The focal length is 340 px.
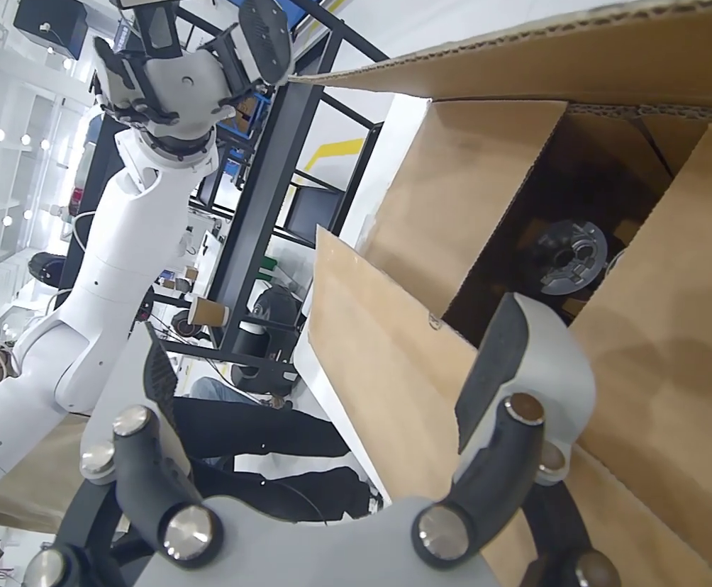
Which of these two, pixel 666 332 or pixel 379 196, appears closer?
pixel 666 332

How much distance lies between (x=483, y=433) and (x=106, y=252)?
1.518 ft

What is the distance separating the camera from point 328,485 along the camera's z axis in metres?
1.028

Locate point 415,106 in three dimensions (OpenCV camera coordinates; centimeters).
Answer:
(10.0, -31.8, 57.8)

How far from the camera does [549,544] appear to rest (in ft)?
0.235

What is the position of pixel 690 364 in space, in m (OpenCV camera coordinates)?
(0.110, 0.024, 0.112)

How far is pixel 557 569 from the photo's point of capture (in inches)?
2.54

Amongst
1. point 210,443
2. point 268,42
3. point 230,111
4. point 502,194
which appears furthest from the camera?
point 210,443

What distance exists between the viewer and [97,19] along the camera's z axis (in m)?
2.469

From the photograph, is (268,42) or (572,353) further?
(268,42)

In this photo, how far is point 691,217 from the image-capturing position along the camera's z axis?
120 millimetres

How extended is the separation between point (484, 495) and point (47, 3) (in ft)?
12.763

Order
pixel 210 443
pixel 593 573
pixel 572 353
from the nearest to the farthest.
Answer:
pixel 593 573 → pixel 572 353 → pixel 210 443

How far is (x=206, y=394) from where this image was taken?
4.199 ft

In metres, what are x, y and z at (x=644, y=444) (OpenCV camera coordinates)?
(0.098, 0.052, 0.117)

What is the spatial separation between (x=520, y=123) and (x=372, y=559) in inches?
8.24

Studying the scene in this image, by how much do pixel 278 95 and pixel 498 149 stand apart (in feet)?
3.051

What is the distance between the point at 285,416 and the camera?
1.027m

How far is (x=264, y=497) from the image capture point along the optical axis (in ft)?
2.846

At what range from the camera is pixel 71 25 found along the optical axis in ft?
7.535

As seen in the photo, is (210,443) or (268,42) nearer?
(268,42)

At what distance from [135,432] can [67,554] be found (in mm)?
24

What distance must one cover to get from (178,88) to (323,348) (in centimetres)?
24.0
